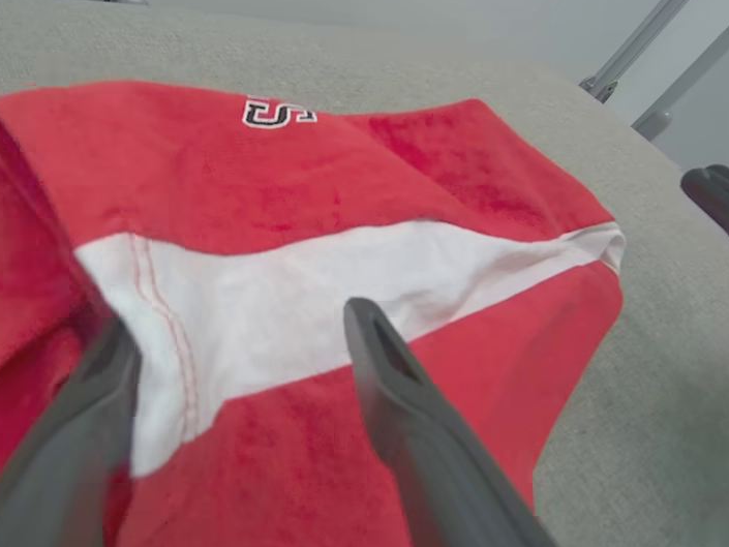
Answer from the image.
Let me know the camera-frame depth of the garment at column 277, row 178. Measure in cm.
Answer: Close to 14.8 centimetres.
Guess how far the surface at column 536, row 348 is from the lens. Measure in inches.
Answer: About 7.6 inches from the camera.
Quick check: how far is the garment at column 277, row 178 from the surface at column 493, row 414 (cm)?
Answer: That's roughly 9.7 centimetres.
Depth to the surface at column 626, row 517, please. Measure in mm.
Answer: Depth: 209 millimetres.
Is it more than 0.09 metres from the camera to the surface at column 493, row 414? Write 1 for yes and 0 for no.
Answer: 1
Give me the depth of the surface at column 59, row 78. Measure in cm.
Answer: Close to 20.9 centimetres.
